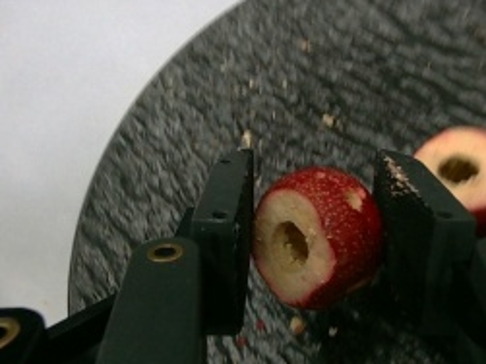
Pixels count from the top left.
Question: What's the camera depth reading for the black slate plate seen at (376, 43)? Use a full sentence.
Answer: The black slate plate seen at (376, 43) lies at roughly 16 centimeters from the camera.

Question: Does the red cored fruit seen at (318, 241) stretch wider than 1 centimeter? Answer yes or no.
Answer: Yes

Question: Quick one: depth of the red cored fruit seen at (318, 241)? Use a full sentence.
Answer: The red cored fruit seen at (318, 241) appears at a camera distance of 9 centimeters.

